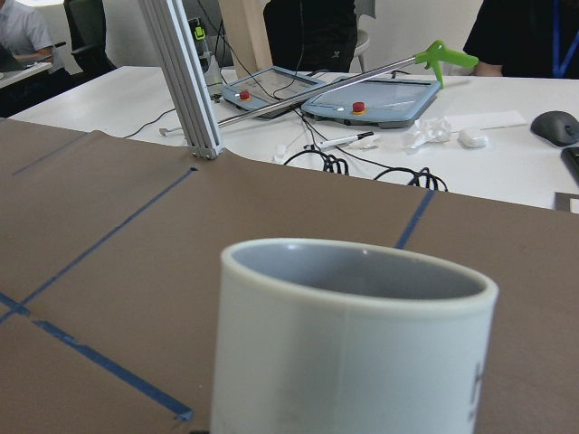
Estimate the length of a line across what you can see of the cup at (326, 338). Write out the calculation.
Physical size ≈ 8.5 cm
Opposite edges: (218, 334), (486, 346)
Apparent size = √((486 − 218)² + (346 − 334)²) = 268 px
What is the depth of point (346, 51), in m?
1.543
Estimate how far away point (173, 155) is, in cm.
80.4
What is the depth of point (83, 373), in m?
0.426
